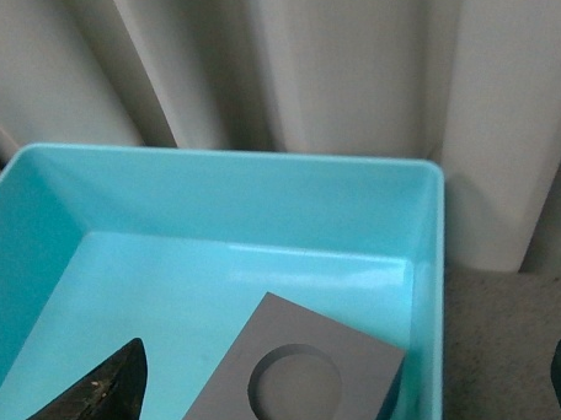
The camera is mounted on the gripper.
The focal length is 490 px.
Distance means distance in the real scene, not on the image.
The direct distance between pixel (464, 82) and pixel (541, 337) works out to 19.0 centimetres.
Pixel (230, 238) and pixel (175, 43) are 17.4 centimetres apart.
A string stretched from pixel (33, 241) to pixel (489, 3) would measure 36.6 centimetres.
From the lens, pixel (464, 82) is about 27.6 centimetres away.
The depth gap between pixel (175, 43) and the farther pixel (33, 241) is 9.8 centimetres.
